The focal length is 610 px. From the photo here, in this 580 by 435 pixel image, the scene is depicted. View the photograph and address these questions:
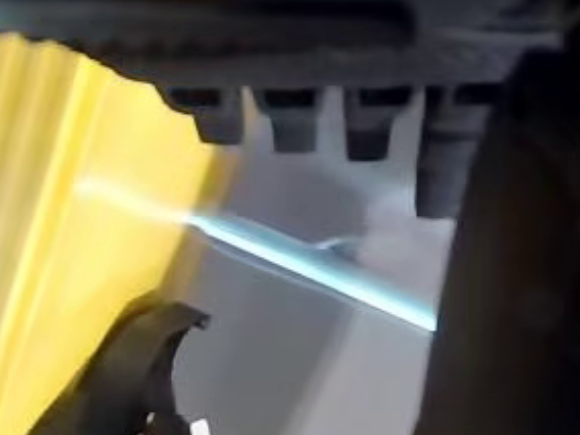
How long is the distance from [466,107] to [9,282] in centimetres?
21.4

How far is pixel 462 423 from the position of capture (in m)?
0.060

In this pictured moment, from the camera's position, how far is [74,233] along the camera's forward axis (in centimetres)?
27.3

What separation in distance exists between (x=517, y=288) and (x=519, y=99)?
17 mm

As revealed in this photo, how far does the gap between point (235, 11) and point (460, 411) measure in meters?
0.045

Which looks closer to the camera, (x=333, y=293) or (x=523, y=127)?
(x=523, y=127)

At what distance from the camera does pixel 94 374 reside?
418 millimetres

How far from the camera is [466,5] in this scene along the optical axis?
0.055 m

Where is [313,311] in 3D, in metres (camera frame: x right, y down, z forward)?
(0.038, 0.148, 0.957)

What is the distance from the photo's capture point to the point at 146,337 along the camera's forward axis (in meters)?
0.435

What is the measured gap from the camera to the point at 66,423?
0.396 m

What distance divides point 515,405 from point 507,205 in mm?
18

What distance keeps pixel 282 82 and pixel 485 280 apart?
0.038 m

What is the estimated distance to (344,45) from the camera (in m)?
0.065

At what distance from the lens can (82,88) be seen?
0.710 ft

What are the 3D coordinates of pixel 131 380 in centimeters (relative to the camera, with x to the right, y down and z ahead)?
(-10.4, 10.9, 41.3)

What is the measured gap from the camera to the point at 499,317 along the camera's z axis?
0.180ft

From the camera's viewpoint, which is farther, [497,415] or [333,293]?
[333,293]

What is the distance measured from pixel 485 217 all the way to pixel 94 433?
39.5 cm

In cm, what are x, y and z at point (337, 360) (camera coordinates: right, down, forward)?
(7.7, 22.8, 96.5)
